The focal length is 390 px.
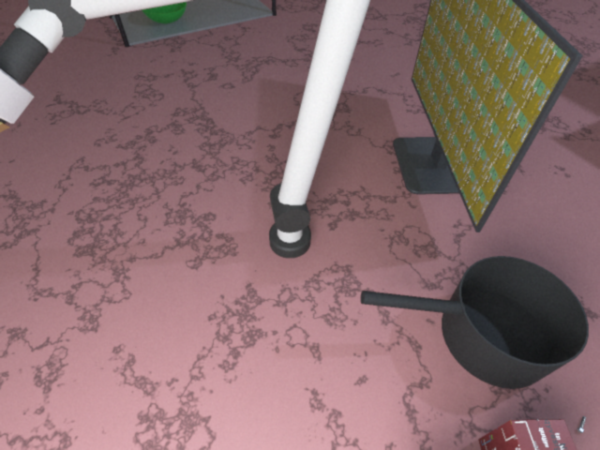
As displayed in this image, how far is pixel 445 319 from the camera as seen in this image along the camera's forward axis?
709mm

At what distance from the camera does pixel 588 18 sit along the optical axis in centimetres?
164.7

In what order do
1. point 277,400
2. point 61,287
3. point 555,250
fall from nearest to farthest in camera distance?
point 277,400
point 61,287
point 555,250

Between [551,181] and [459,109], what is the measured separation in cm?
36.7

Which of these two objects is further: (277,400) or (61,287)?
(61,287)

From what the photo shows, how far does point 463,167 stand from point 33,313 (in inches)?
36.09

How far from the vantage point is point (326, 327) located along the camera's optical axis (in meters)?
0.73

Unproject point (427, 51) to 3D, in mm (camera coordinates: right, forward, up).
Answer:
(337, 1022, 461)

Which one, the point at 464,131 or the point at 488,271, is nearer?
the point at 488,271

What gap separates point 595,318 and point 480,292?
0.22m

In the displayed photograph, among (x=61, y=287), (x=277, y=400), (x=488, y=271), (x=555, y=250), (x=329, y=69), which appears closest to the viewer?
(x=329, y=69)

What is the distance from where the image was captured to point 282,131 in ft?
3.67

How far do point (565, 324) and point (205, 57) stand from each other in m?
1.33

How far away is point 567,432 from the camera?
50.8 cm

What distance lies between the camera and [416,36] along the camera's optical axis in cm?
152.3

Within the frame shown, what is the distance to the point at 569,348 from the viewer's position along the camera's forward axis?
2.081ft

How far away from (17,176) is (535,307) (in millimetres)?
1231

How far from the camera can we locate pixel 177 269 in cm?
81.0

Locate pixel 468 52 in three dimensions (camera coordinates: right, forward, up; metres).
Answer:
(0.346, 0.793, 0.356)

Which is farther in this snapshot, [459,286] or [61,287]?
[61,287]

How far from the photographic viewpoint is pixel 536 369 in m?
0.58

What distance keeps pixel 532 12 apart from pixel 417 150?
0.48m

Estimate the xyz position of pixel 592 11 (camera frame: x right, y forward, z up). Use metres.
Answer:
(1.283, 1.692, 0.937)
